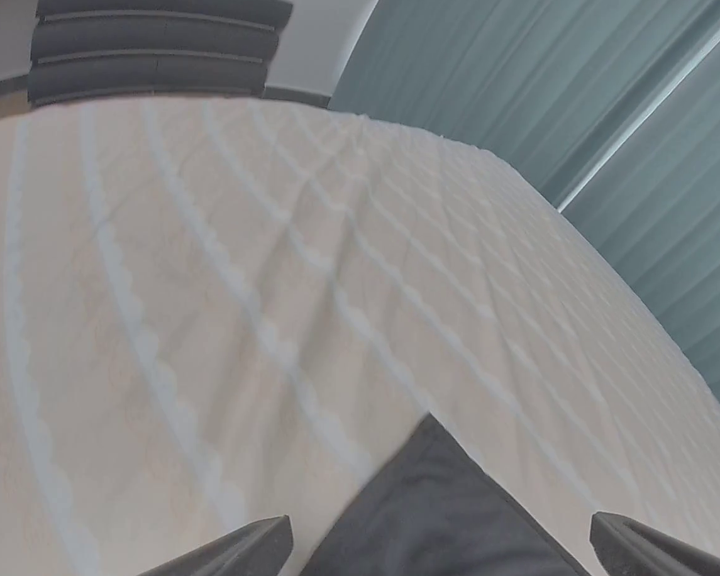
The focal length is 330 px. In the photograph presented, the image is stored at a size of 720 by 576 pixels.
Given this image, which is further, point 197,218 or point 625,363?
point 625,363

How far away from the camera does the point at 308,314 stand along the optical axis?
0.810 ft

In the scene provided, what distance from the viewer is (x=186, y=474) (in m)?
0.144

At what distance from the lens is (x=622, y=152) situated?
3.368 feet

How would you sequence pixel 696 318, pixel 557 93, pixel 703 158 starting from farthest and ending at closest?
pixel 557 93 → pixel 696 318 → pixel 703 158

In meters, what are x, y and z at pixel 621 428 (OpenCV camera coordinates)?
(0.328, 0.168, 0.300)

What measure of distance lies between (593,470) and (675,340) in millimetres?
1319

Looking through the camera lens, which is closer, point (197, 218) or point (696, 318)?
point (197, 218)

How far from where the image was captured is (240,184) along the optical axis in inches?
13.56

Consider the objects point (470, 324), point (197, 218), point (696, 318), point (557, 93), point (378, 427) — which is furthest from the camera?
point (557, 93)

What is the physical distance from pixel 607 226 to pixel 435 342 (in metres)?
1.317

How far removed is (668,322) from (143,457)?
1632mm

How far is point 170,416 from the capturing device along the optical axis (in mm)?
162

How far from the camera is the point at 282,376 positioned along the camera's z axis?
0.203m

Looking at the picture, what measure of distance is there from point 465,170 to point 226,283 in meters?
0.660

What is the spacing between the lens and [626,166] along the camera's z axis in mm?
1029

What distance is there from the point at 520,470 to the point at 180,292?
28.9 centimetres

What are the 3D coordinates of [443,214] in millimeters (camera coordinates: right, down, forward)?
(122, -114, 490)

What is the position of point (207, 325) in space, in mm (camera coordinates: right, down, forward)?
(-101, 21, 212)

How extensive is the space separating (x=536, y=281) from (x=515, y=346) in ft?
0.661

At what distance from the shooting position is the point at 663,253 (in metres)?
0.975

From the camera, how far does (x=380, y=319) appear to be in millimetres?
275
